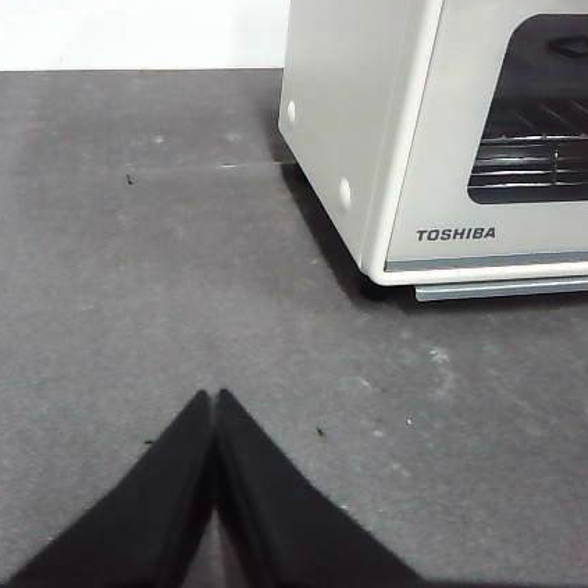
### Move the end effector until it points at the toaster oven at pixel column 464, row 116 — how far in each direction, sideways and vertical?
A: 0.108 metres to the right; 0.031 metres down B: 0.108 metres to the right; 0.031 metres up C: 0.108 metres to the left; 0.031 metres down D: 0.108 metres to the left; 0.031 metres up
B: 0.108 metres to the right; 0.031 metres up

### Does the TCP fall short of the toaster oven at pixel column 464, row 116 after 0.43 metres along its heading?
A: Yes B: No
B: No

